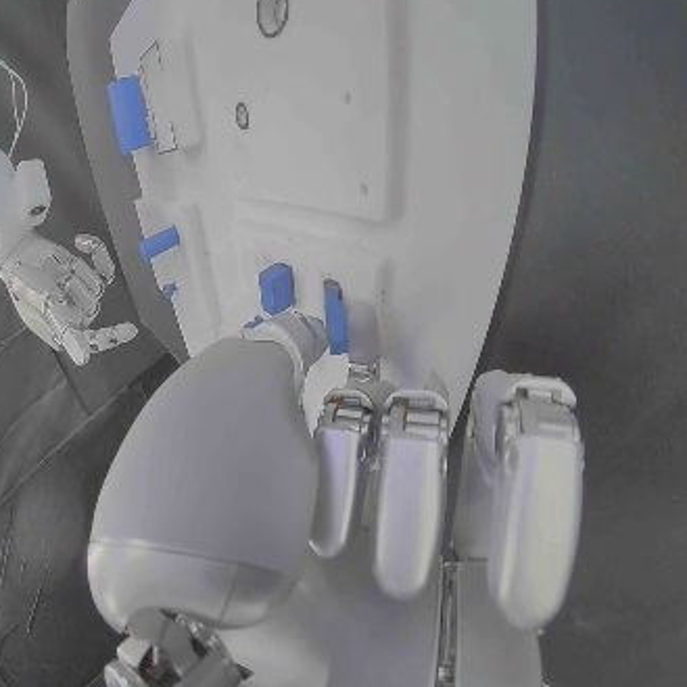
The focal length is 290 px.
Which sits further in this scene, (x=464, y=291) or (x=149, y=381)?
(x=149, y=381)

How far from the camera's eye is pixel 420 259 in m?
0.123

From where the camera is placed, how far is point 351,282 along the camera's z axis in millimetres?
141

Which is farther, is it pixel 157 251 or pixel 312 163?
pixel 157 251

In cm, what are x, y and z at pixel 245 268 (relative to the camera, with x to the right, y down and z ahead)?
(-7.0, -4.4, 19.4)

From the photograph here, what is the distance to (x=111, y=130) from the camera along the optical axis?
0.286m

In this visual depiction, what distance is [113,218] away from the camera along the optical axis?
423 mm

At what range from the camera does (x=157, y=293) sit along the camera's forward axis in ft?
1.317

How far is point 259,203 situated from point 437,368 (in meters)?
0.131

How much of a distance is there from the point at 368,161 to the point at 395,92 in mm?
25

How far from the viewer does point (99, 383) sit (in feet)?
2.977

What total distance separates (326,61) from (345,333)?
0.102 meters

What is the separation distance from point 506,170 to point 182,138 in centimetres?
20.0

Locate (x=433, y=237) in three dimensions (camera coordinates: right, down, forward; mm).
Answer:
(39, -36, 116)

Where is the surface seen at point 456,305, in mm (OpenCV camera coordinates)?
(50, -13, 122)

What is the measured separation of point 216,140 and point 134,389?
1.217 meters

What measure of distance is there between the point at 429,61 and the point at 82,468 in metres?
1.292

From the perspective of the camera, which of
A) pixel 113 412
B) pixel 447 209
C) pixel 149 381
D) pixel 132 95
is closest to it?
pixel 447 209

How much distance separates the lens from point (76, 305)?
211 mm

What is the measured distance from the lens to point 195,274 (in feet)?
0.769

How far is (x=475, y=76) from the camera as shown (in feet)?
0.258

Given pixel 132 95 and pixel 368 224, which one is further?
pixel 132 95

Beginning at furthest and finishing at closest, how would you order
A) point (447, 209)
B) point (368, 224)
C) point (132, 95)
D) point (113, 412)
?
point (113, 412) → point (132, 95) → point (368, 224) → point (447, 209)
